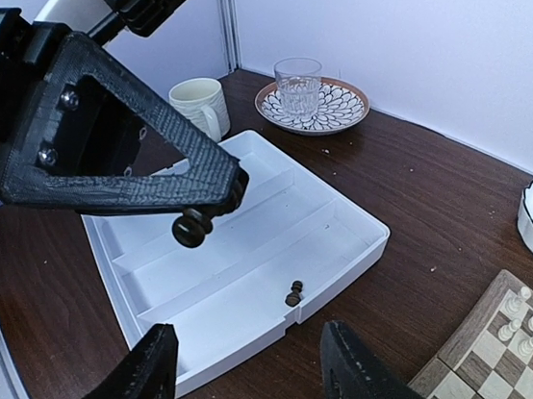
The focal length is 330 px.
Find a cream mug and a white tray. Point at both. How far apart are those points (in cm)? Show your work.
Cream mug: at (206, 108), depth ≈ 50.0 cm
White tray: at (221, 290), depth ≈ 33.2 cm
Difference across the image ≈ 22.6 cm
Depth difference = 50.0 − 33.2 = 16.8 cm
Straight-line distance = √(difference across the image² + depth difference²) = √(22.6² + 16.8²) = 28.2 cm
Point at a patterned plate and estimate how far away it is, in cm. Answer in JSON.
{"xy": [342, 105], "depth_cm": 59.2}
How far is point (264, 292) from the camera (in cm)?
32.5
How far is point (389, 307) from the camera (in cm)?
29.6
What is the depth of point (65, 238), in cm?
41.0
